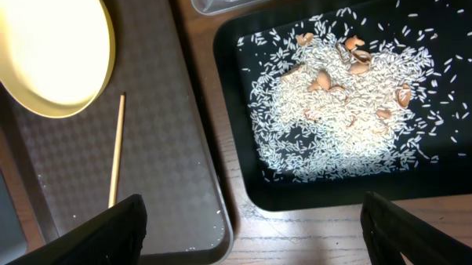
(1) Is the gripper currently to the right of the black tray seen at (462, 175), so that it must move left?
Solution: no
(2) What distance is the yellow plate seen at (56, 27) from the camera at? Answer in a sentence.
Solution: That's 313 mm.
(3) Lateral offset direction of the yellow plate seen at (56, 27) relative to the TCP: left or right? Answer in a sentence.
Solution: The answer is left.
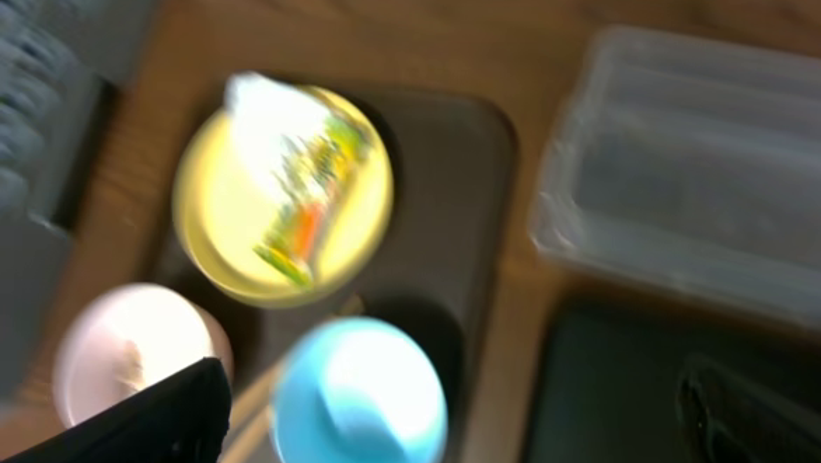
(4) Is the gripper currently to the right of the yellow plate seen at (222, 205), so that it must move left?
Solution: yes
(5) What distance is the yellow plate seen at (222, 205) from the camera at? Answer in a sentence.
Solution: That's 396 mm.
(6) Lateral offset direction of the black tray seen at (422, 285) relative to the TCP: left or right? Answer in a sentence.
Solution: The answer is left.
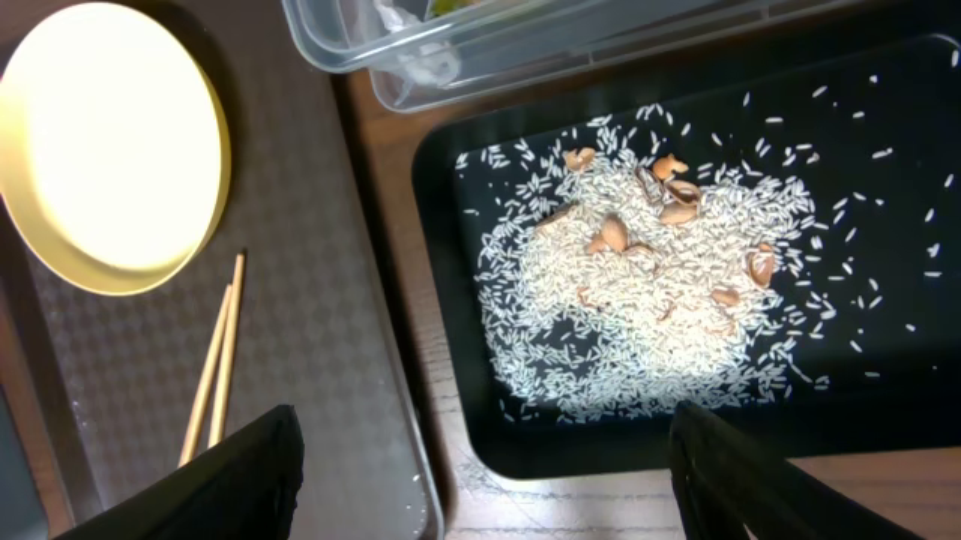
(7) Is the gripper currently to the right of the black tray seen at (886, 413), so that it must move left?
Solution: no
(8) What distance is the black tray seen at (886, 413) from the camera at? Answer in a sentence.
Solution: That's 234 mm.
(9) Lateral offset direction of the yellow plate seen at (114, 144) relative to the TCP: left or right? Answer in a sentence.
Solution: The answer is left.
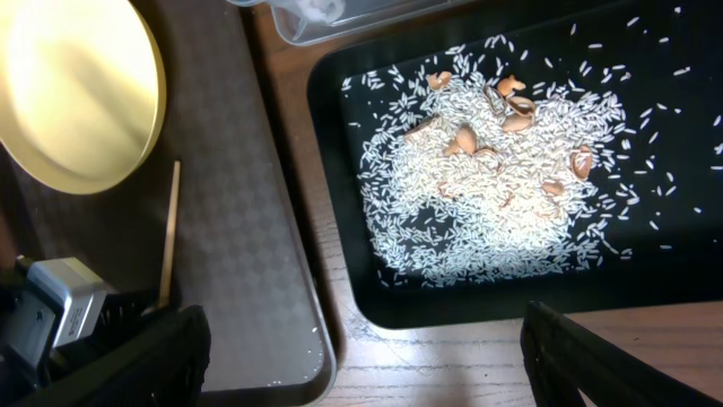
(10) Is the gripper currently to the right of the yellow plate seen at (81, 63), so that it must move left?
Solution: yes
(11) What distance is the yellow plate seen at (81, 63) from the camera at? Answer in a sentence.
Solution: That's 313 mm.
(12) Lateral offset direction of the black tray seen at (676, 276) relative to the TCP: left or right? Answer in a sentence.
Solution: The answer is right.
